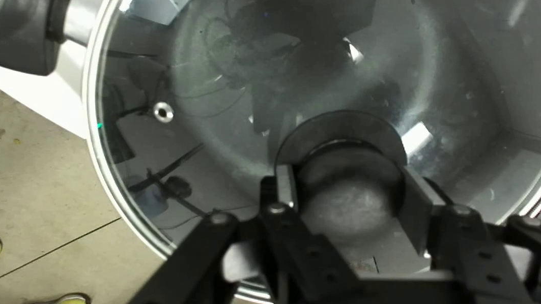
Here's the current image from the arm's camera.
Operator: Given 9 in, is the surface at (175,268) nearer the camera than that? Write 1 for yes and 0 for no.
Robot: 1
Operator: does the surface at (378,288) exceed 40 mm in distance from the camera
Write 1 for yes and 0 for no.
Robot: 1
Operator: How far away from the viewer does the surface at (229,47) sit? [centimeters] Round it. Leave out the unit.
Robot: 27
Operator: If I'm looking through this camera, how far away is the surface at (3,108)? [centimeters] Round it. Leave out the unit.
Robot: 106
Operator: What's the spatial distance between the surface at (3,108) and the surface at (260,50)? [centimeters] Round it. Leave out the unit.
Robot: 108
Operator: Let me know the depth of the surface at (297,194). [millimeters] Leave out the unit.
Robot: 161
